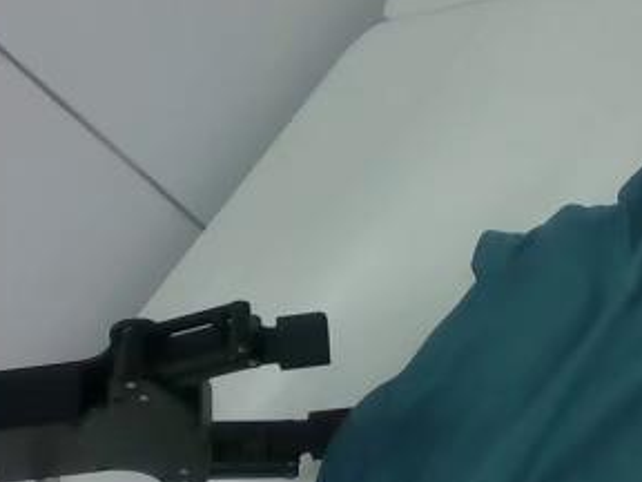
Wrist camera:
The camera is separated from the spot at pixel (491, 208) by 58.5 cm.
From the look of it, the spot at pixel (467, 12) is 76.1 cm from the camera.
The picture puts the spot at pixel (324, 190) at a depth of 74.5 cm.
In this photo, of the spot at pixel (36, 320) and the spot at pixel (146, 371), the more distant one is the spot at pixel (36, 320).
